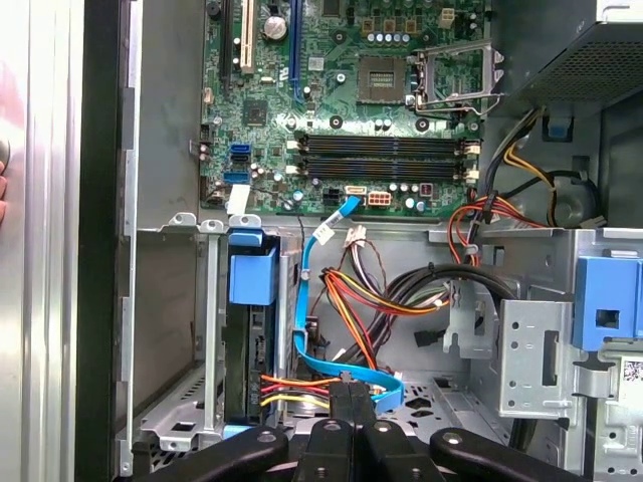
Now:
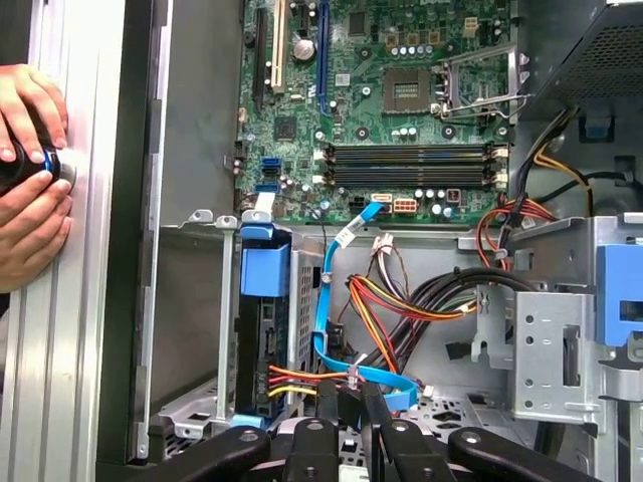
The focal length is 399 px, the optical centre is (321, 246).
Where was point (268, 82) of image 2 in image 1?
[237, 62]
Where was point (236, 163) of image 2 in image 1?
[202, 148]
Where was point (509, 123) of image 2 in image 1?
[480, 118]
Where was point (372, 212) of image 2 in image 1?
[350, 207]
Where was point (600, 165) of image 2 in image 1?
[559, 163]
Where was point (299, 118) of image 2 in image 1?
[270, 103]
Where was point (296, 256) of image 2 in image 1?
[286, 262]
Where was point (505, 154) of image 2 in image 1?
[477, 150]
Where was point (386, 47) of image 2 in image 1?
[362, 32]
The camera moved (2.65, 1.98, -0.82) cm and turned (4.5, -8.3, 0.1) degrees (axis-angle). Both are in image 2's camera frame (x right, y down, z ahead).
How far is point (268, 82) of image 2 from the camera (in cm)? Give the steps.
Same point in image 1: (237, 62)
Lens distortion: small
Without the rotation = (237, 62) rotated by (-4.5, 8.3, -0.1) degrees = (297, 102)
Disparity in x = 297 − 268 = 29 px
Pixels from centre = 297 − 321 = -24 px
Depth = (focal length × move right − pixels from centre × move ahead) / disparity = (399 × 2.65 − (-24) × (-0.82)) / 29 = (1057.35 − 19.68) / 29 = 1037.67 / 29 = 35.8 cm
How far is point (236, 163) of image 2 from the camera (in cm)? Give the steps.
Same point in image 1: (202, 148)
Lens distortion: small
Without the rotation = (202, 148) rotated by (-4.5, 8.3, -0.1) degrees = (264, 183)
Disparity in x = 264 − 236 = 28 px
Pixels from centre = 264 − 321 = -57 px
Depth = (focal length × move right − pixels from centre × move ahead) / disparity = (399 × 2.65 − (-57) × (-0.82)) / 28 = (1057.35 − 46.74) / 28 = 1010.61 / 28 = 36.1 cm
